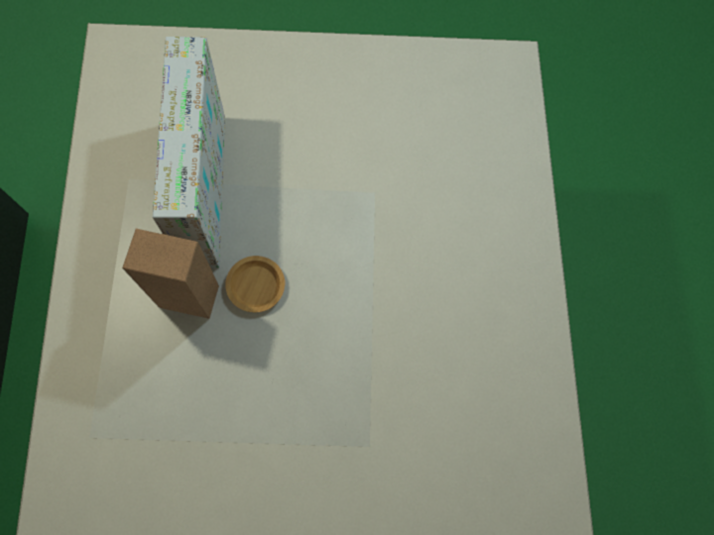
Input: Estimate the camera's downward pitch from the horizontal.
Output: 72°
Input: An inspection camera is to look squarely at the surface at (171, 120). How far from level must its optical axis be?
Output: 90°
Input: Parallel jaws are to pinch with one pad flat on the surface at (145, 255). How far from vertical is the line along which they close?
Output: 0°
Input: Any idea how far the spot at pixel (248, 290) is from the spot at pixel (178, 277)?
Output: 5 inches
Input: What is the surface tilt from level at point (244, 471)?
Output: 0°
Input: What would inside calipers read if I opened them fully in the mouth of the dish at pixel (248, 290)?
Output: 2 inches
